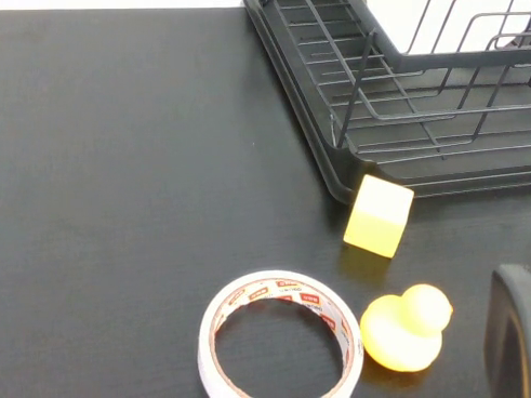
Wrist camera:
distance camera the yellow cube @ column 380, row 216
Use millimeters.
about 440 mm
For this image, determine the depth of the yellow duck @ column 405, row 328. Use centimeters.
about 38.6 cm
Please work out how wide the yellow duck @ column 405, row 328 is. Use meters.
about 0.053 m
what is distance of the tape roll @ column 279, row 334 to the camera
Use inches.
about 15.8 in
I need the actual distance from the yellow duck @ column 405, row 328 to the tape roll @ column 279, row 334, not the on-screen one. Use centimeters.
about 7.6 cm
